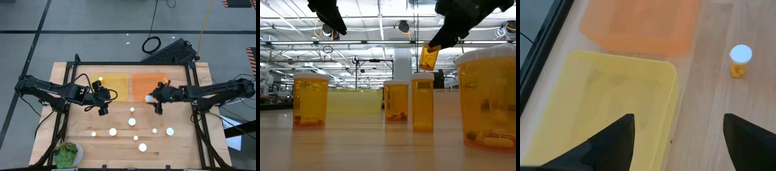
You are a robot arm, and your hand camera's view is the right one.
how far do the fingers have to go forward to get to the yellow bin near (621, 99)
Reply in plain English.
Moving straight along its axis, the tool tip reaches the level of the yellow bin near (621, 99) after 229 millimeters.

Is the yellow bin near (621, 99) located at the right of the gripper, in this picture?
no

